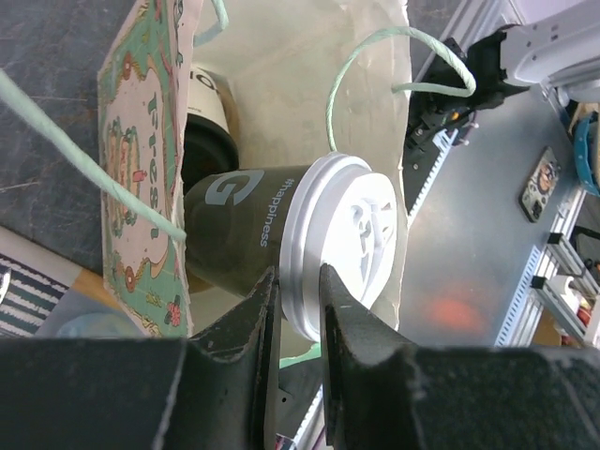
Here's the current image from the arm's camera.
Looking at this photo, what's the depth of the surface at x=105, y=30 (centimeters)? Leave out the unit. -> 35.8
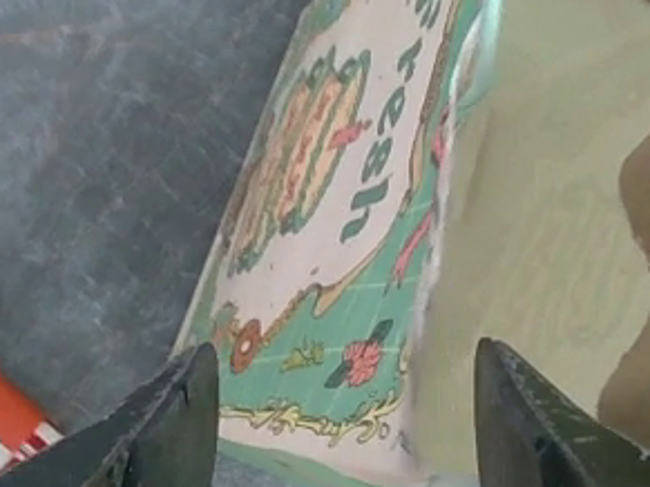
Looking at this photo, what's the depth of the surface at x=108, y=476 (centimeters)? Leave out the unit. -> 9.0
